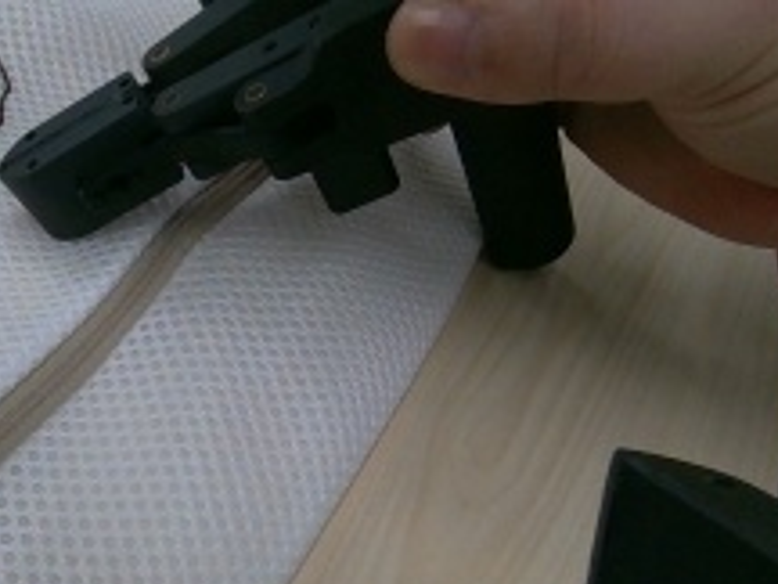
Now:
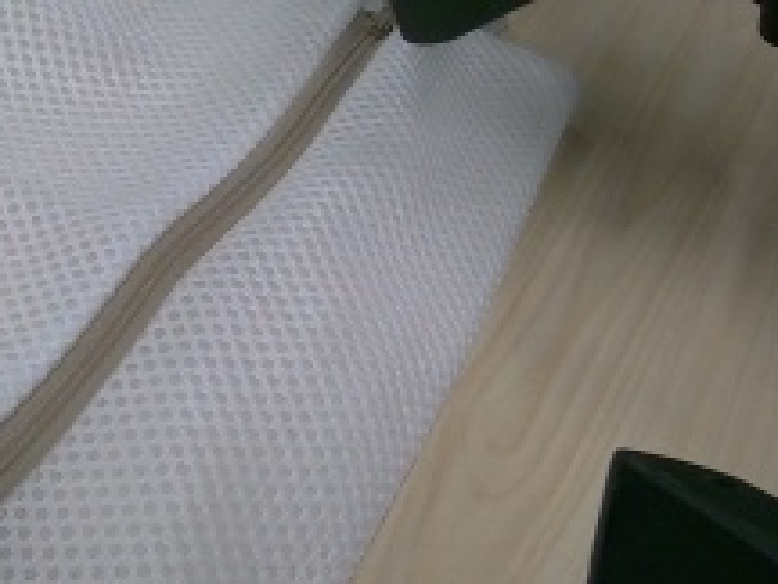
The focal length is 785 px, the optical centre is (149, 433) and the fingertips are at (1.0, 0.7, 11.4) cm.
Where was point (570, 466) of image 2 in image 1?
[549, 480]
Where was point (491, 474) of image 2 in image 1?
[475, 484]
